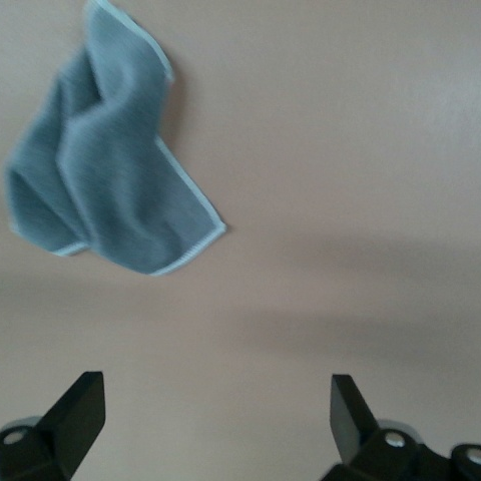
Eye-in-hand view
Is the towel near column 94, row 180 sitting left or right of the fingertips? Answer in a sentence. Relative to my fingers, the towel near column 94, row 180 is on my left.
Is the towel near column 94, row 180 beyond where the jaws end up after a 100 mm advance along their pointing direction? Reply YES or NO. YES
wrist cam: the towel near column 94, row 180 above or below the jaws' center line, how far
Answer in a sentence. The TCP, moving up or down in the tool frame to center on the towel near column 94, row 180, needs to go 91 mm up.
